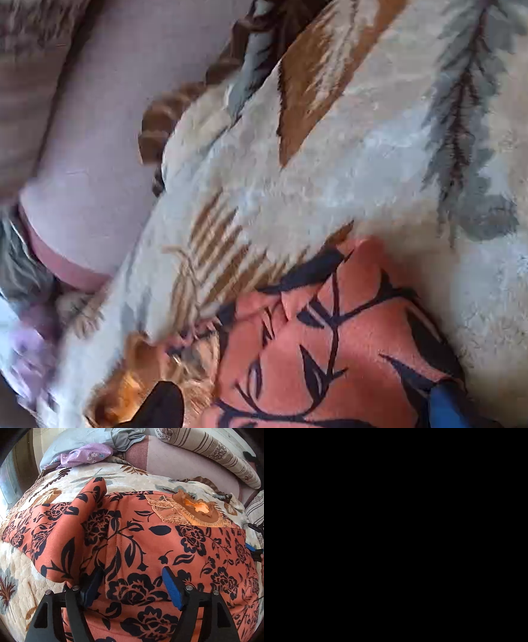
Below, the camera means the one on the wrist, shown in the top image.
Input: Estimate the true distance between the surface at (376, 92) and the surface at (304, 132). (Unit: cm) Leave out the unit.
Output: 5.1
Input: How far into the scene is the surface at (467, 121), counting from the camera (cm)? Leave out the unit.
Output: 11.4
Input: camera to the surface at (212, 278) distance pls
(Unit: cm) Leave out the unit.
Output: 22.4
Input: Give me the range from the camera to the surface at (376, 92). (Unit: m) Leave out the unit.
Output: 0.164
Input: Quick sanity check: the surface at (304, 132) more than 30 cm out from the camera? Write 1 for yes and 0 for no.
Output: 0
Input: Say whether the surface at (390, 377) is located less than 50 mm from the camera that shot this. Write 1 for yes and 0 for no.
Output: 0
